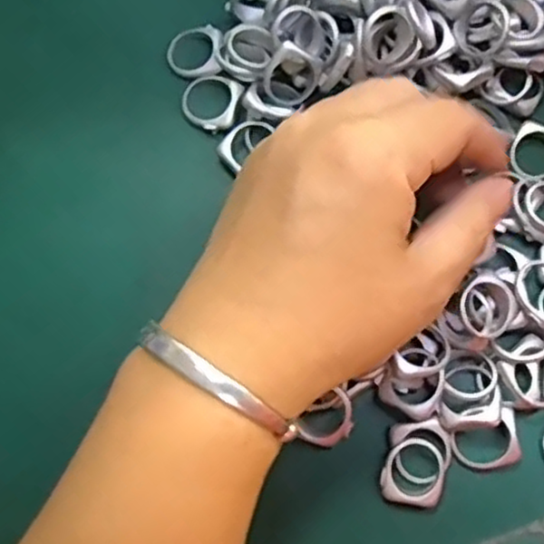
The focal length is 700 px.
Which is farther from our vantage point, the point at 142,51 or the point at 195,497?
the point at 142,51

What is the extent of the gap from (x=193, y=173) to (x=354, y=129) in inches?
3.72

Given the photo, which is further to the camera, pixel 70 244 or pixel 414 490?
pixel 70 244

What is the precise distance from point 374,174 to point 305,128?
25mm

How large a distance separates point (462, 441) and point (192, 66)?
173 millimetres

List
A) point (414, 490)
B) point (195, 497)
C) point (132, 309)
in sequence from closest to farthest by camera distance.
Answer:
1. point (195, 497)
2. point (414, 490)
3. point (132, 309)

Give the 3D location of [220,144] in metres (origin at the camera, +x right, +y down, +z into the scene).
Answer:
(-0.019, -0.048, 0.261)

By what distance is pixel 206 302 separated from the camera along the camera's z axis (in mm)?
193

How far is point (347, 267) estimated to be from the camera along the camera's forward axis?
18.2 centimetres

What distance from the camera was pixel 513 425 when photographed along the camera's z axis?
234 millimetres

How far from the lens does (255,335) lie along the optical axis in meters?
0.18

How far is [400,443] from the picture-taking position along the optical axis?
23.6 cm

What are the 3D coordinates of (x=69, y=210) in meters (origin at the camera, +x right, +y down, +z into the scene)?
(-0.075, -0.023, 0.266)

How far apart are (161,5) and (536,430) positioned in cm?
21.7

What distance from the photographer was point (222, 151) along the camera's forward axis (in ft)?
0.86

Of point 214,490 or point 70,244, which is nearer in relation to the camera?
point 214,490

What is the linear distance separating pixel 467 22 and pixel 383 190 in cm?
11.6

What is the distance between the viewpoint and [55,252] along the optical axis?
0.863 ft

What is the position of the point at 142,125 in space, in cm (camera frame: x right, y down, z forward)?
(-5.0, -5.7, 27.2)

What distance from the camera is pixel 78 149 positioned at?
0.27m

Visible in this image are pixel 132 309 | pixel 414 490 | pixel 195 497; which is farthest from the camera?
pixel 132 309

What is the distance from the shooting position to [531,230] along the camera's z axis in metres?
0.25
